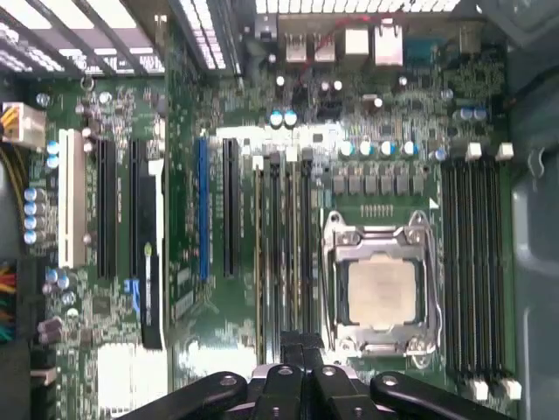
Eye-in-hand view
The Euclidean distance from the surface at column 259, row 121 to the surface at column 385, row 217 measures 10.5 cm.
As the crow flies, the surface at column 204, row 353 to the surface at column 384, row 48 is 22.0 cm.
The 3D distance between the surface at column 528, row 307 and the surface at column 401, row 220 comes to 9.7 cm.
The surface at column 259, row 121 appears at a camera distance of 23.1 cm.
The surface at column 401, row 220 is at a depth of 22.9 cm.
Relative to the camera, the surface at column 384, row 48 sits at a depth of 20.3 cm.
